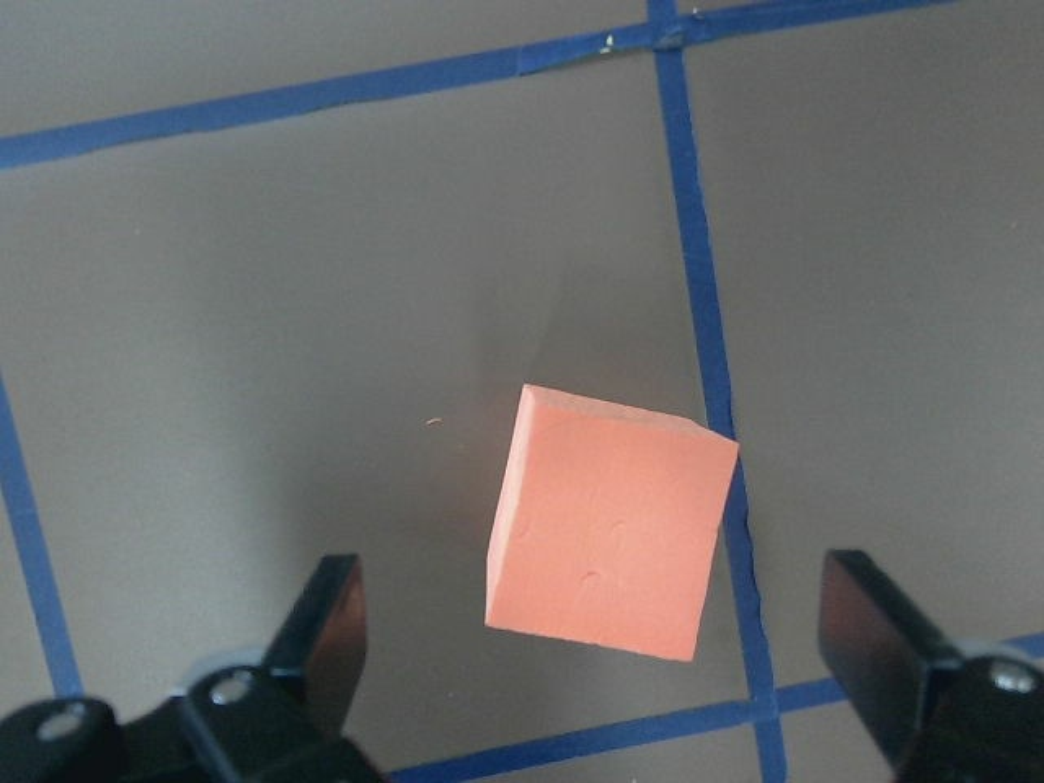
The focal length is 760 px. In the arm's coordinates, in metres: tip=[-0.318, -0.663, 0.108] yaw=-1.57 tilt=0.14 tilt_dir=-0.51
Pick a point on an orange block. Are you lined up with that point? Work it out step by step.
Orange block: pixel (614, 490)
Where the gripper would land: (568, 514)
Error right in the image ≈ 0.013 m
Error up in the image ≈ 0.006 m
Image right, in the arm's axes = (cos(yaw), sin(yaw)) = (cos(-1.57), sin(-1.57)) = (0.001, -1.000)
Image up, in the arm's axes = (-sin(yaw), cos(yaw)) = (1.000, 0.001)
Move = error right · image right + error up · image up = 0.013 · (0.001, -1.000) + 0.006 · (1.000, 0.001) = (0.006, -0.013) m
New position = tip + move = (-0.318, -0.663) + (0.006, -0.013) = (-0.312, -0.676) m
Distance to move = √(0.006² + (-0.013)²) = 0.014 m
Lined up (within 0.02 m)? 0.014 < 0.02, so yes
